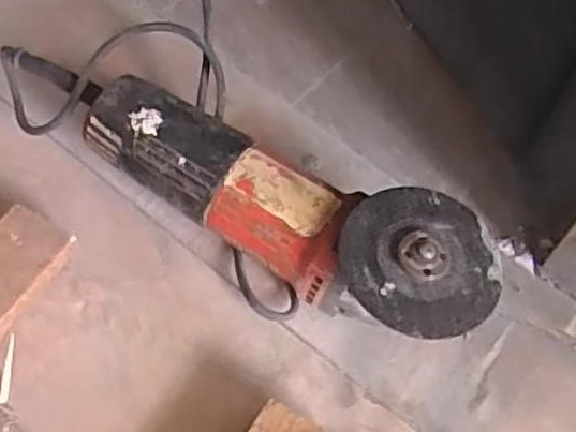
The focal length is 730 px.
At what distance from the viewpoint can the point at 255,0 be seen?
2.089 feet

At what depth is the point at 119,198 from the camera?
1.665ft

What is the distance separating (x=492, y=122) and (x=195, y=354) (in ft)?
0.898

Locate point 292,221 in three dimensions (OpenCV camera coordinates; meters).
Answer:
(0.002, 0.003, 0.430)

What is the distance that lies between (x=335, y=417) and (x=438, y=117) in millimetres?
250

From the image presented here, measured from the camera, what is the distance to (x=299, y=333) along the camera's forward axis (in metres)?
0.463

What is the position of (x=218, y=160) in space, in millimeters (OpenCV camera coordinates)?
(-43, -34, 440)

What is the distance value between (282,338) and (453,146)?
0.205 metres

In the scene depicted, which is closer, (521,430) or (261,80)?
(521,430)

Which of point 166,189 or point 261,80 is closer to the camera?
point 166,189

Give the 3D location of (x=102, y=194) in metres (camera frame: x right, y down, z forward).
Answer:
(-0.132, -0.015, 0.510)

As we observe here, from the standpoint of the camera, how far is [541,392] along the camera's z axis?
45.8 centimetres

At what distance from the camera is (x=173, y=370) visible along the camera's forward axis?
444mm

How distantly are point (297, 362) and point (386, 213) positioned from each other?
0.110 m

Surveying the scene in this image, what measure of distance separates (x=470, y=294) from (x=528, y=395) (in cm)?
9.7

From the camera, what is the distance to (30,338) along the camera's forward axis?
448 mm

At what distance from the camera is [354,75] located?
23.46 inches

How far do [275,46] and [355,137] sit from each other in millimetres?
112

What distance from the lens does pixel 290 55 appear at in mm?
607

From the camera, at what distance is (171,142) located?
0.441m

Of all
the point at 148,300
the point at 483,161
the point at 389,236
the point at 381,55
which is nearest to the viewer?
the point at 389,236

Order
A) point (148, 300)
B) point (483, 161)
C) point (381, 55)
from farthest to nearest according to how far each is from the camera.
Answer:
point (381, 55) → point (483, 161) → point (148, 300)
